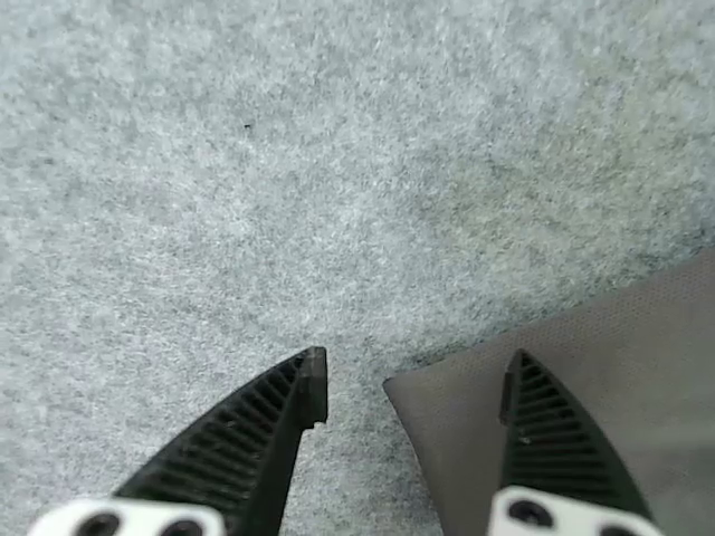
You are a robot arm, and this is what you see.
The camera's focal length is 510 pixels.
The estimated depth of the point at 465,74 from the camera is 159 mm.
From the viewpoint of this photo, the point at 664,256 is 182 mm away.
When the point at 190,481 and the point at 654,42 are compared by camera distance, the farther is the point at 654,42.
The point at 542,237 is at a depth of 177 mm.
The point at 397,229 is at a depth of 173 mm.
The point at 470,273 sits 179 mm from the camera.
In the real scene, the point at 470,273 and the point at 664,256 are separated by 70 mm, point to point.
